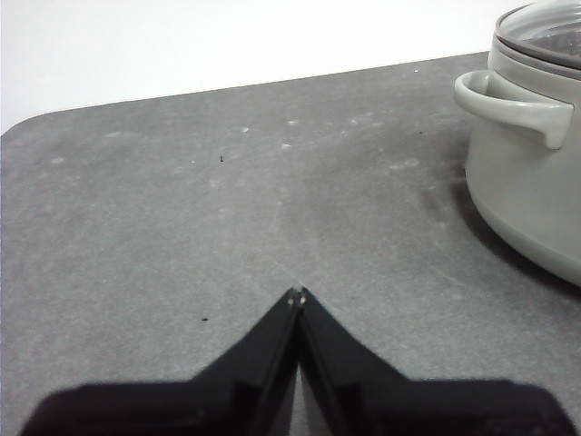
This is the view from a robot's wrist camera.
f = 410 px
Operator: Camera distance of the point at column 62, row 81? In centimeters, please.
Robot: The camera is 68.3 cm from the point at column 62, row 81.
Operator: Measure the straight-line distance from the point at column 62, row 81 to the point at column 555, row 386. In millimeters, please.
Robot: ~768 mm
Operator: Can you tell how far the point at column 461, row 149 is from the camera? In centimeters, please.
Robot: The camera is 43.6 cm from the point at column 461, row 149.
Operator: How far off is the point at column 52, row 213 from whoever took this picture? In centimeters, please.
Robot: It's roughly 41.0 cm from the lens.
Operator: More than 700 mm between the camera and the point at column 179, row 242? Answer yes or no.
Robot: No
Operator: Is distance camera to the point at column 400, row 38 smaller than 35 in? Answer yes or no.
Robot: Yes
